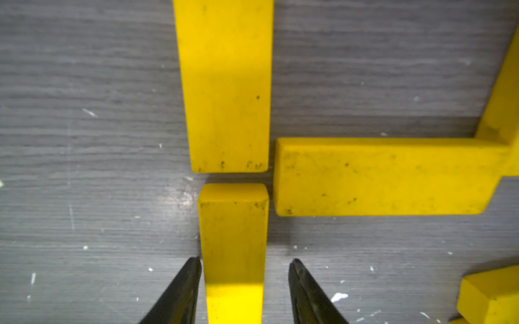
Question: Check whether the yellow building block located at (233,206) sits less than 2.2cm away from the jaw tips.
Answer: No

